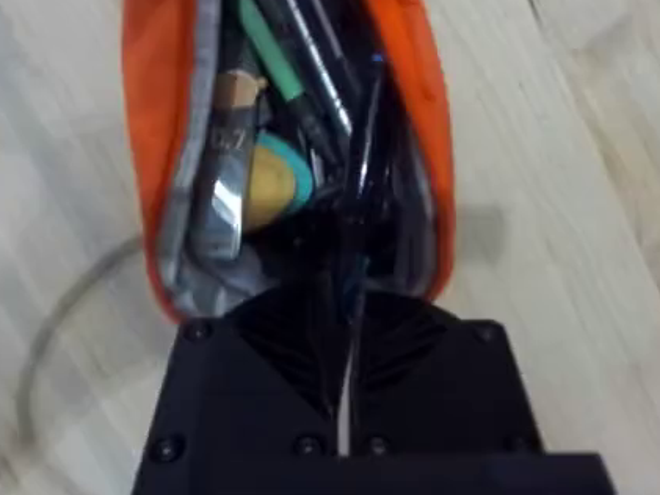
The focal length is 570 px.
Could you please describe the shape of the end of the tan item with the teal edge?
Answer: Rounded
what depth is point column 604, row 39 at
Measure in inches.
Answer: approx. 11.5 inches
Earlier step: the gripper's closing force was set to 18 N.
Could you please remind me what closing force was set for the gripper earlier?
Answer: The gripper's closing force was set to 18 N.
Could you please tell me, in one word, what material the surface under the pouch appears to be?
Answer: Wood
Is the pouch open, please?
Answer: Yes, it's open.
